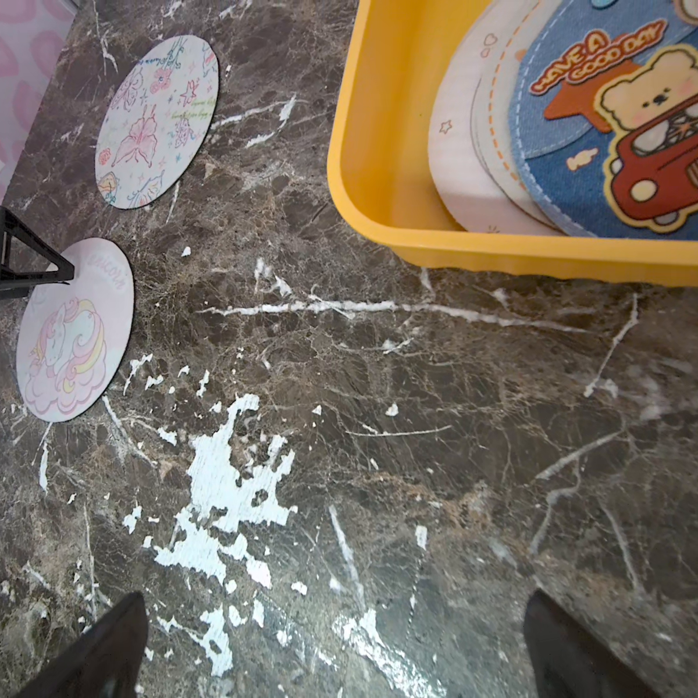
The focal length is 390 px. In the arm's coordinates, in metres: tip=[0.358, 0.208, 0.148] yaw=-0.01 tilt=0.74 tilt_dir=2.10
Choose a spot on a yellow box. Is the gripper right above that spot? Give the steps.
Yellow box: pixel (408, 35)
Where the gripper would land: (447, 482)
Gap right in the picture ≈ -0.014 m
Gap up in the picture ≈ 0.265 m
Picture right, in the arm's axes = (cos(yaw), sin(yaw)) = (cos(-0.01), sin(-0.01)) = (1.000, -0.010)
Picture up, in the arm's axes = (-sin(yaw), cos(yaw)) = (0.010, 1.000)
Move = gap right × picture right + gap up × picture up = -0.014 × (1.000, -0.010) + 0.265 × (0.010, 1.000) = (-0.011, 0.265) m
Goal = tip + move = (0.358, 0.208) + (-0.011, 0.265) = (0.347, 0.473) m
Distance to move = √((-0.011)² + 0.265²) = 0.265 m
Lined up (within 0.02 m)? 0.265 ≥ 0.02, so no
